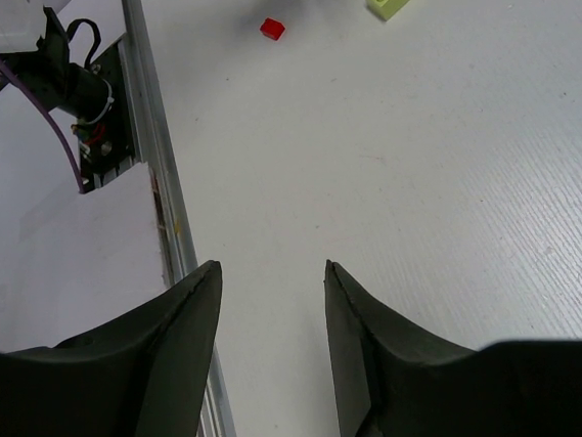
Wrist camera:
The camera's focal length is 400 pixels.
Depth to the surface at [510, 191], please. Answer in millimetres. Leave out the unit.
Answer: 284
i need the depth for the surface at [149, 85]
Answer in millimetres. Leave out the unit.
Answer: 535
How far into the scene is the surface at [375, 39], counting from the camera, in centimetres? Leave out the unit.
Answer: 37.4
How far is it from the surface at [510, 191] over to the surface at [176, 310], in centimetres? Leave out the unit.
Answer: 26.6
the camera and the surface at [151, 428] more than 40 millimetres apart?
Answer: Yes
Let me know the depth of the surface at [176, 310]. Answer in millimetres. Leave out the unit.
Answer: 95
